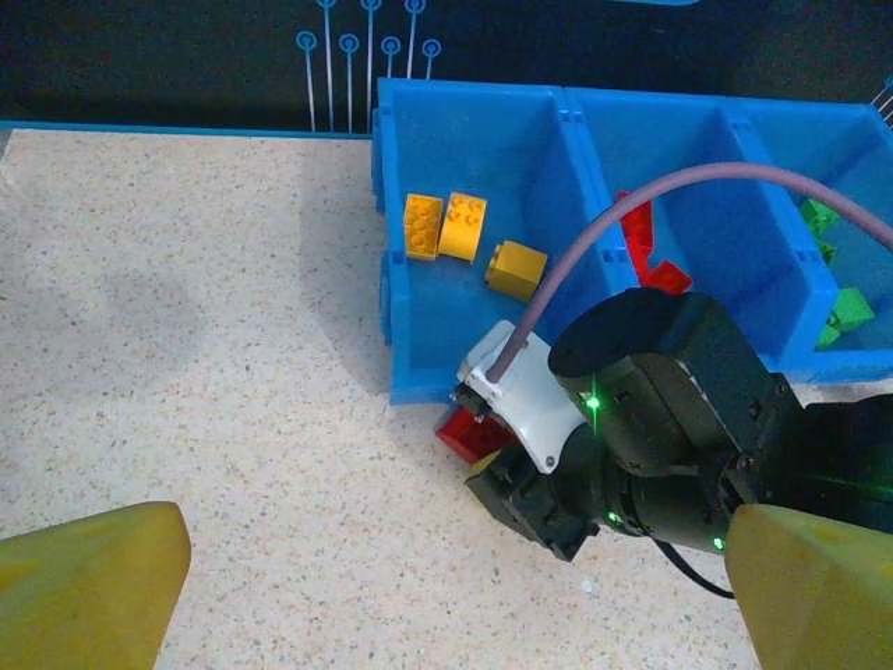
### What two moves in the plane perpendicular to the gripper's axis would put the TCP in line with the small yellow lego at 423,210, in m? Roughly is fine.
left by 0.03; down by 0.05

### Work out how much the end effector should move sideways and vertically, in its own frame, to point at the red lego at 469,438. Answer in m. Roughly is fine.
right by 0.01; down by 0.17

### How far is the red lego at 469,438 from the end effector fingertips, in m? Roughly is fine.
0.30

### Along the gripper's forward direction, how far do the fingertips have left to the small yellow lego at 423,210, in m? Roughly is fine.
0.40

